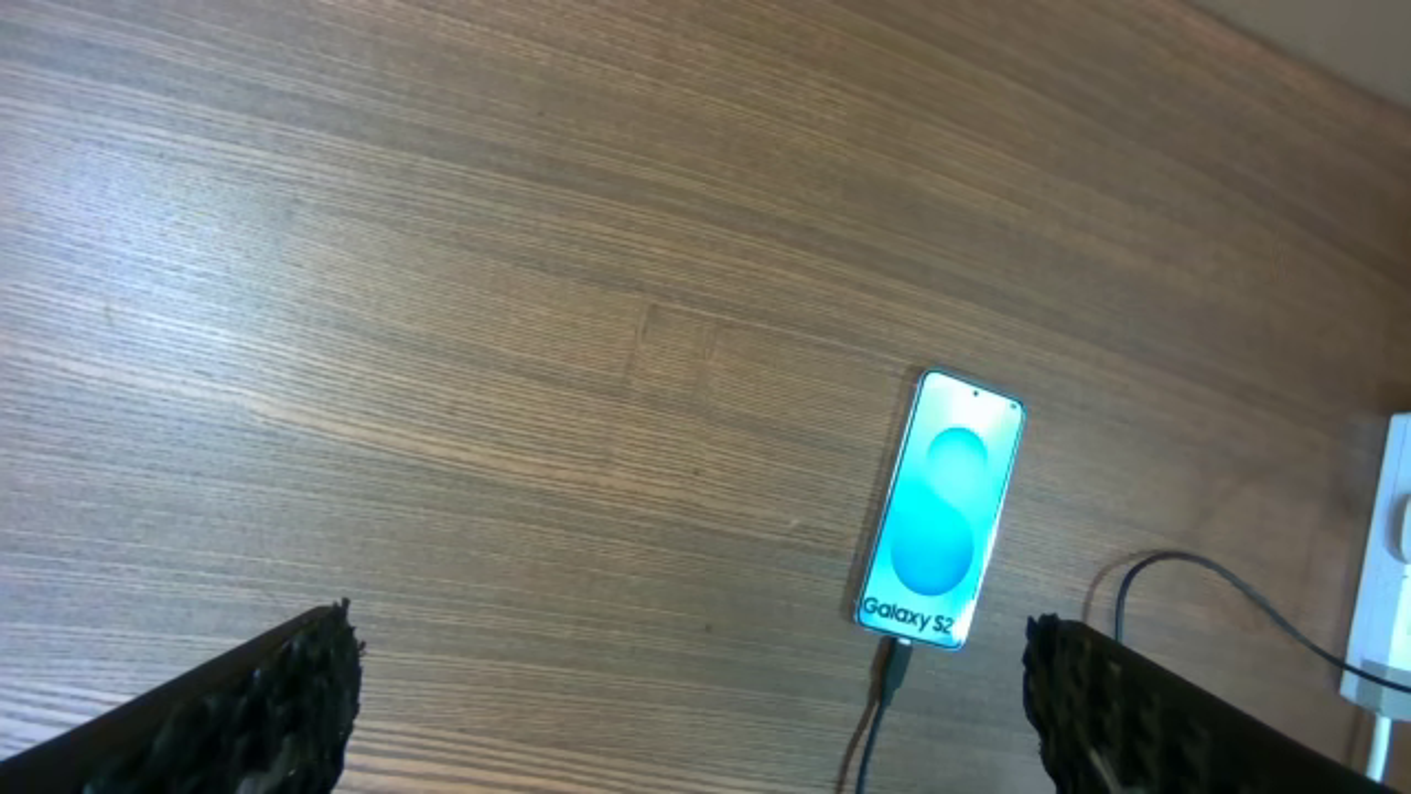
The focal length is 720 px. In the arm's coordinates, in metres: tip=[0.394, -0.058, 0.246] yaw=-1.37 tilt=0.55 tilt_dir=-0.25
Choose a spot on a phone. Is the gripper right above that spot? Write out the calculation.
Phone: pixel (938, 526)
Spot straight below the gripper: (564, 486)
Gap right in the image ≈ 0.202 m
Gap up in the image ≈ -0.024 m
Image right, in the arm's axes = (cos(yaw), sin(yaw)) = (cos(-1.37), sin(-1.37)) = (0.199, -0.980)
Image up, in the arm's axes = (-sin(yaw), cos(yaw)) = (0.980, 0.199)
Move = gap right × image right + gap up × image up = 0.202 × (0.199, -0.980) + (-0.024) × (0.980, 0.199) = (0.017, -0.203) m
Target = tip + move = (0.394, -0.058) + (0.017, -0.203) = (0.411, -0.261) m
Length of the move = √(0.017² + (-0.203)²) = 0.204 m
Lined up (within 0.02 m)? 0.204 ≥ 0.02, so no
